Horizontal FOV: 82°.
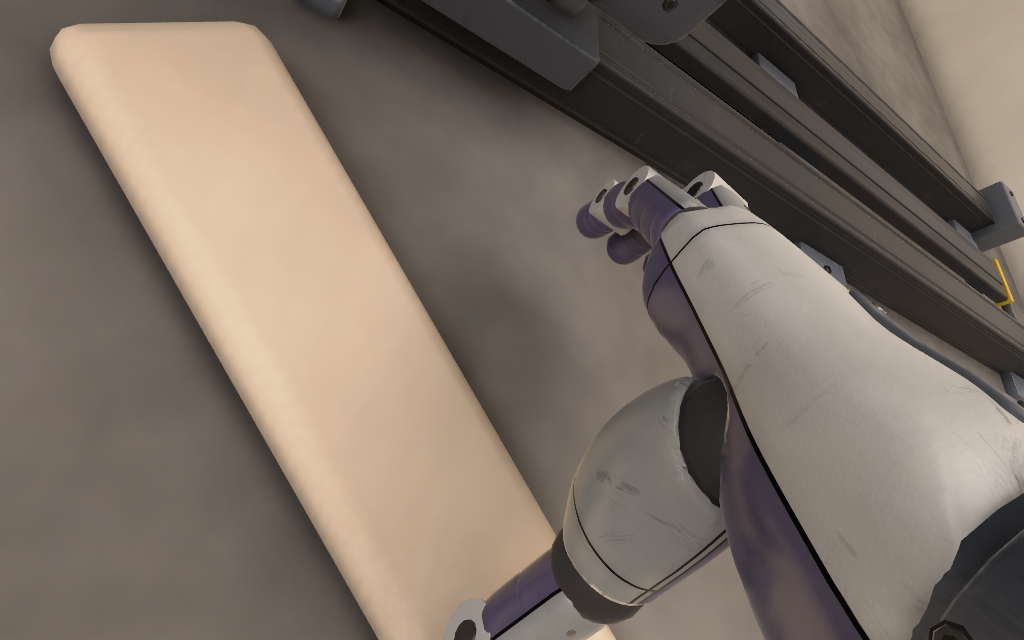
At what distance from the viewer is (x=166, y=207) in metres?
0.169

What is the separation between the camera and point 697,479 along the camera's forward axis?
3.73 inches

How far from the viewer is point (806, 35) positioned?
21.50 inches

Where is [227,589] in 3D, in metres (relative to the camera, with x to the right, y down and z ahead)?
(-0.079, 0.074, 0.161)

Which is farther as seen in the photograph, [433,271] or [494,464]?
[433,271]

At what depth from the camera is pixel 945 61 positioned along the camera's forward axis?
1055 mm

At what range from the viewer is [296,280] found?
182 millimetres

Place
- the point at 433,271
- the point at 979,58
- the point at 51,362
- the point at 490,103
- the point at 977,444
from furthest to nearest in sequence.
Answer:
1. the point at 979,58
2. the point at 490,103
3. the point at 433,271
4. the point at 51,362
5. the point at 977,444

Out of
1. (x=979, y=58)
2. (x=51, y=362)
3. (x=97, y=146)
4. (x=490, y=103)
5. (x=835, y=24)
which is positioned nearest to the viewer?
(x=51, y=362)

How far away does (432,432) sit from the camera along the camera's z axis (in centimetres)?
19.1

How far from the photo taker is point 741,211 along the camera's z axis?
0.426 feet

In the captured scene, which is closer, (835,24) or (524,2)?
(524,2)

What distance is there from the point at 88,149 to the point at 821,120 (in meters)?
0.550

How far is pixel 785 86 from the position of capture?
1.791 feet

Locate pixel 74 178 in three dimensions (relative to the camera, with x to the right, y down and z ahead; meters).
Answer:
(-0.131, -0.042, 0.176)

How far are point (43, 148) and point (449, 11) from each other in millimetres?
161

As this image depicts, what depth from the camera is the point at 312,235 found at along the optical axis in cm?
19.1

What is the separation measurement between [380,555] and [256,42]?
0.177 meters

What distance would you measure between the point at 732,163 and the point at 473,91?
0.176m

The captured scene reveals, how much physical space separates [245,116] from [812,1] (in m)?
0.825

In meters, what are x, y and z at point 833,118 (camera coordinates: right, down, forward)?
(0.331, -0.208, 0.603)

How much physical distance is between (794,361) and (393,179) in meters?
0.198

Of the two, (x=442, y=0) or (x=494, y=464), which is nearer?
(x=494, y=464)
